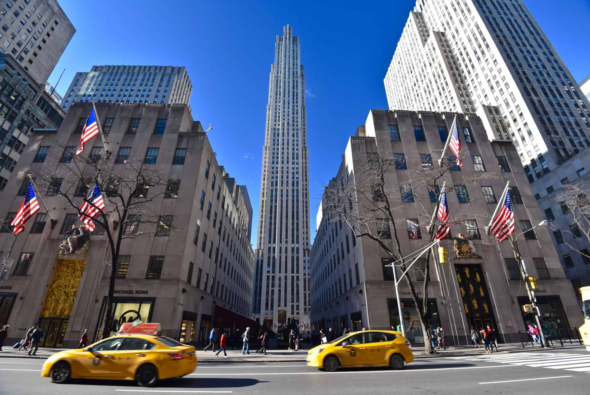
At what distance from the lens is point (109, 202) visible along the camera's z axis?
2870 cm

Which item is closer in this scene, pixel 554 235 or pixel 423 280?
pixel 423 280

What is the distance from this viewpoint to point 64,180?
99.5ft

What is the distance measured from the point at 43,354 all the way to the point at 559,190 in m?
74.9

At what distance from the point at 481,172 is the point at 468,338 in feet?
65.3

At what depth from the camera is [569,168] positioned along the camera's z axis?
51.0 meters

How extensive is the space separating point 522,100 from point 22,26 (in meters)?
135

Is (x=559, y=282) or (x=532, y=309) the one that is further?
(x=559, y=282)

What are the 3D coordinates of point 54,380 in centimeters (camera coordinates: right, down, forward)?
(-785, 595, 868)

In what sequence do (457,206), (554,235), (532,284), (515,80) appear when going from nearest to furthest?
(532,284) → (457,206) → (554,235) → (515,80)

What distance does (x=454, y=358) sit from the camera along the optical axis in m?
16.3

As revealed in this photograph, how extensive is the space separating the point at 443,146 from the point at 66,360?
3963 centimetres

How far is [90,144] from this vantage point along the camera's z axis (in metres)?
34.2

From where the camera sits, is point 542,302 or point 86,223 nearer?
point 86,223

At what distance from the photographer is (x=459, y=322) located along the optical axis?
26359 mm

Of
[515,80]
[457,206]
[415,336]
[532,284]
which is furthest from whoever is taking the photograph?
[515,80]

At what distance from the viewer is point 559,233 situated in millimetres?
49438

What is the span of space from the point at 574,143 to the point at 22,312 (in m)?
104

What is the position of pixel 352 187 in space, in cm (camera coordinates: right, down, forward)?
(592, -107, 2722)

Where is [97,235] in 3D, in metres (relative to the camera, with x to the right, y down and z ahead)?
(-21.19, 4.09, 28.58)

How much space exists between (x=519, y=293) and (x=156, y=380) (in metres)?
34.7

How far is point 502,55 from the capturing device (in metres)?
77.6

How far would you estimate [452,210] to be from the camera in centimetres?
3130
